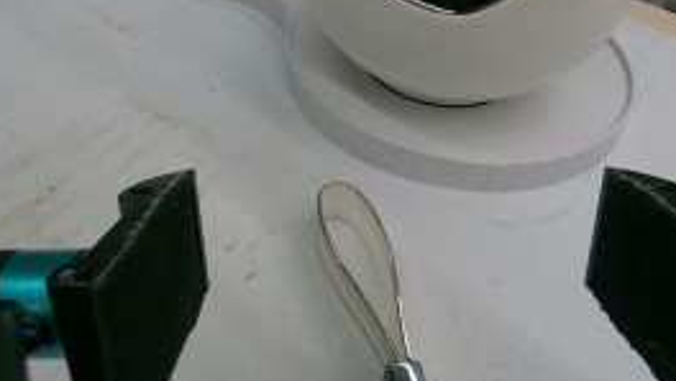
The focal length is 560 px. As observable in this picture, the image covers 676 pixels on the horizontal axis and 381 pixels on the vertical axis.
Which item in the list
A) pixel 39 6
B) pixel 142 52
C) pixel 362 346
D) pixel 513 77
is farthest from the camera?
pixel 39 6

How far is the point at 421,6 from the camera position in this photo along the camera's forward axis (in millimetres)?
184

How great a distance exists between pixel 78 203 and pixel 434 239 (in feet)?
0.43

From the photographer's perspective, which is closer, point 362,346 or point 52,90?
point 362,346

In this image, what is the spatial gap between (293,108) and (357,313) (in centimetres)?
10.9

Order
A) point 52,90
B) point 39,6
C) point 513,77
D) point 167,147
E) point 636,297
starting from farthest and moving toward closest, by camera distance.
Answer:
point 39,6 > point 52,90 > point 167,147 > point 513,77 > point 636,297

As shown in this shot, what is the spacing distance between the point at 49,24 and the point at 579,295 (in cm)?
27.3

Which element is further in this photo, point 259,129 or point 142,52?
point 142,52

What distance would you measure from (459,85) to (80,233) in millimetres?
145

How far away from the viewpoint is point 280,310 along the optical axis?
0.18 metres

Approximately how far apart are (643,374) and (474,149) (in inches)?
3.98

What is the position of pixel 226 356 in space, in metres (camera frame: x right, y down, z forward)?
(-0.034, 0.051, 0.166)

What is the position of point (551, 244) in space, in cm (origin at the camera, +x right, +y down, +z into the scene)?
(8.2, 2.1, 20.9)

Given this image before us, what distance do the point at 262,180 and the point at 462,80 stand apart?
0.08 m

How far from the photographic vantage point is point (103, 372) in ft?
0.24

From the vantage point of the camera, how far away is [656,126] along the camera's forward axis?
26.5 centimetres

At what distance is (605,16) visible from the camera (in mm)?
194

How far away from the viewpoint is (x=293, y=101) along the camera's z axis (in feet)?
0.83

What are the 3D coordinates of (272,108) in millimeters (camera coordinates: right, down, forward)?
(-28, -35, 248)

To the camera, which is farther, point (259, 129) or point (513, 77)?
point (259, 129)

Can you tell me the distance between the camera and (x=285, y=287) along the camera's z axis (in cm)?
18.7

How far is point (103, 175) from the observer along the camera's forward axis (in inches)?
8.39

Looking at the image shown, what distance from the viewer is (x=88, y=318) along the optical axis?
0.07m
